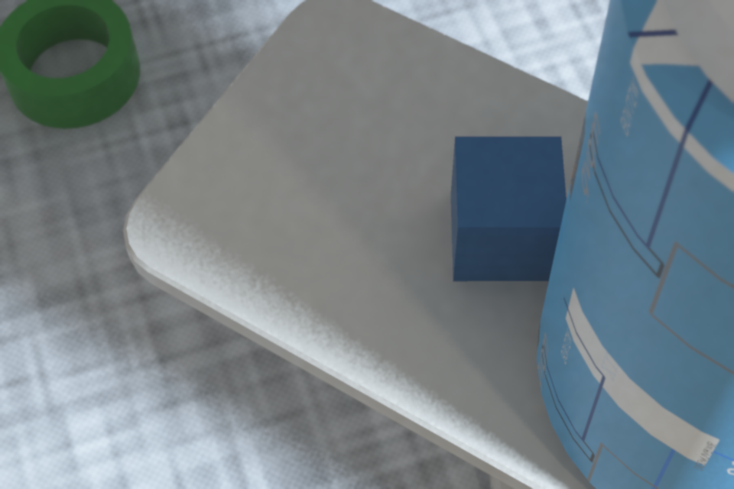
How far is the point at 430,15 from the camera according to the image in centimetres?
48.1

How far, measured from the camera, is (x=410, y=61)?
350mm

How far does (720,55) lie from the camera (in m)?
0.169

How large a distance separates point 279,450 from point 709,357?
8.15 inches

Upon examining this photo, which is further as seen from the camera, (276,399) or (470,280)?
(276,399)

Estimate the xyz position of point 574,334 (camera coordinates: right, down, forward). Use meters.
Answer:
(0.040, 0.017, 0.254)

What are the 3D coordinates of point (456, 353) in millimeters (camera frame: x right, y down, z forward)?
(21, 25, 307)

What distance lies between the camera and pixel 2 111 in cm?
46.2

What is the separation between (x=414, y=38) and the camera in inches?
13.94

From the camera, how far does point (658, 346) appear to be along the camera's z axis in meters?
0.221

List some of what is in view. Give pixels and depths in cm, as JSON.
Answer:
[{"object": "block", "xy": [506, 207], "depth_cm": 29.7}]

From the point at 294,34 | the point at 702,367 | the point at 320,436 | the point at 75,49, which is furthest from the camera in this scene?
the point at 75,49

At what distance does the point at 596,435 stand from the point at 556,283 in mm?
32

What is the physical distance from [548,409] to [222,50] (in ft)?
0.757

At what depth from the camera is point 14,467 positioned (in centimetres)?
39.5

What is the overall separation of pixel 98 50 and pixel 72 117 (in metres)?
0.035

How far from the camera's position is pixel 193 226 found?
12.81 inches

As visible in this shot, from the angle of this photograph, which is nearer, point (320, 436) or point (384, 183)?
point (384, 183)
